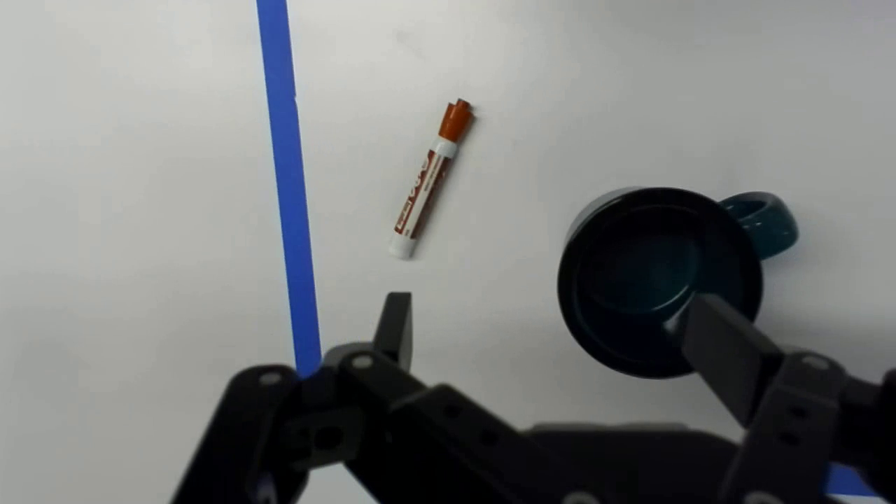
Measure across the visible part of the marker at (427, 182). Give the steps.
Real size ≈ 12.3 cm
Edges: (395, 256), (465, 101)
Size in the image = √((465 − 395)² + (256 − 101)²) = 170 px
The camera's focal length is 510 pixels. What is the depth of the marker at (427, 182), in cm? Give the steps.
Depth = focal length × real size ÷ size in the image = 510 × 12.3 ÷ 170 = 36.9 cm
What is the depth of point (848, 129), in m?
0.316
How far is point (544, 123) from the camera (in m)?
0.350
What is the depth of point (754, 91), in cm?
32.2
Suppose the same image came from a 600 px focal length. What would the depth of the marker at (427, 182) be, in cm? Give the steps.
Depth = focal length × real size ÷ size in the image = 600 × 12.3 ÷ 170 = 43.4 cm
